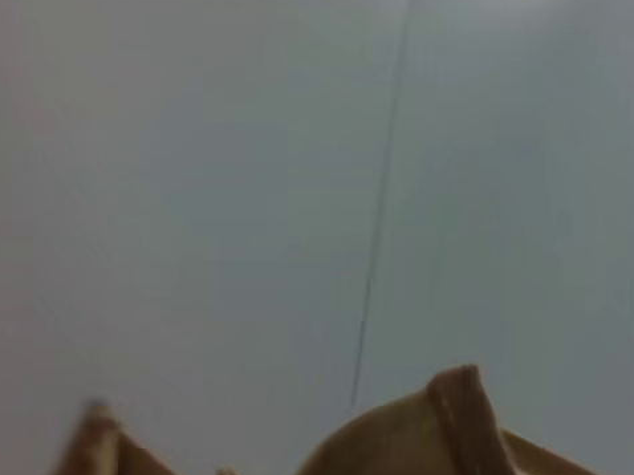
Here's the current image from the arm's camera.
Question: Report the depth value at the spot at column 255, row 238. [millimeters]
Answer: That's 593 millimeters.

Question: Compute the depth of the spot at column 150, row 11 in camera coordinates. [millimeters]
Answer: Roughly 570 millimeters.

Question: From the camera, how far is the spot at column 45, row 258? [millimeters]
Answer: Close to 492 millimeters.

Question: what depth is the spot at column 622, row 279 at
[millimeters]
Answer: Approximately 876 millimeters.

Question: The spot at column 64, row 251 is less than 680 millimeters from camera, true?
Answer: yes

